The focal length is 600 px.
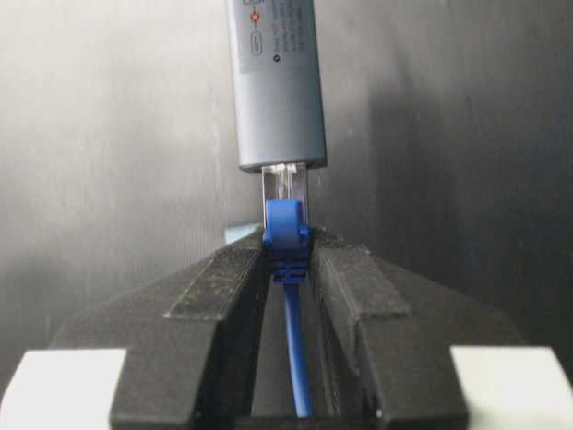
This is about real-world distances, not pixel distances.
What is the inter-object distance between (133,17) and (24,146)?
0.076 metres

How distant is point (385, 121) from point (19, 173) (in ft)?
0.517

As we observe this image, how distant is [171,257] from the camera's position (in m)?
0.237

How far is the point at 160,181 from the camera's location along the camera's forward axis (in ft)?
0.812

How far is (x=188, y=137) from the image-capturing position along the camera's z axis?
252 mm

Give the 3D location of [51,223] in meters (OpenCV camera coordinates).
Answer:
(-0.098, 0.004, 0.249)

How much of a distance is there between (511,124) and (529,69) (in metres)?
0.025

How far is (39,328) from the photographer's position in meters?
0.236

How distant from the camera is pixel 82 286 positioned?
0.780 ft

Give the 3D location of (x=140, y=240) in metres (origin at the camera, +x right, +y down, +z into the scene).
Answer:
(-0.059, 0.010, 0.240)

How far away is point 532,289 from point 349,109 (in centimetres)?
9.8

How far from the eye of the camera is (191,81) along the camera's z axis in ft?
0.854

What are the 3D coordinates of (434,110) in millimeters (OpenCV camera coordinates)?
(59, -42, 239)

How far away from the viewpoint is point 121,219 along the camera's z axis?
244mm

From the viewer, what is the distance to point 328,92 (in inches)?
9.76

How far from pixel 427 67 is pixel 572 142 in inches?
2.48

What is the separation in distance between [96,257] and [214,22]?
11.5cm

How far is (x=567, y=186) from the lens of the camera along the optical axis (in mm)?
224
